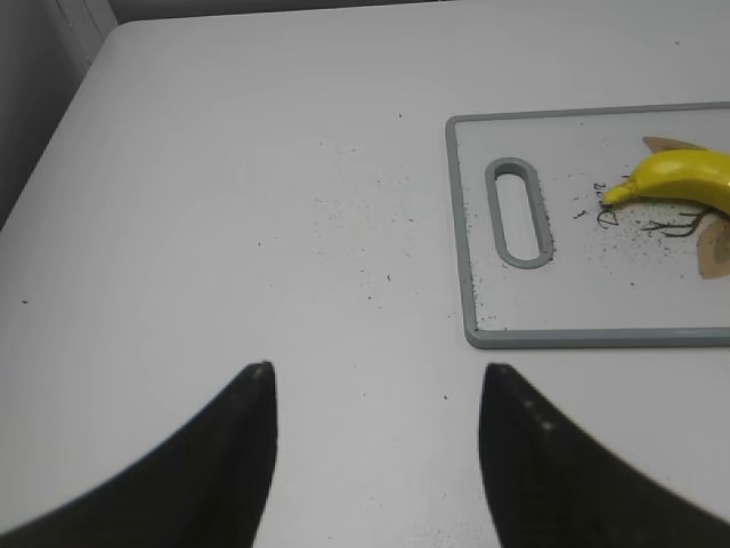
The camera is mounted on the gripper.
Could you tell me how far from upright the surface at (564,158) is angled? 89 deg.
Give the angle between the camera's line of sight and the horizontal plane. 54 deg.
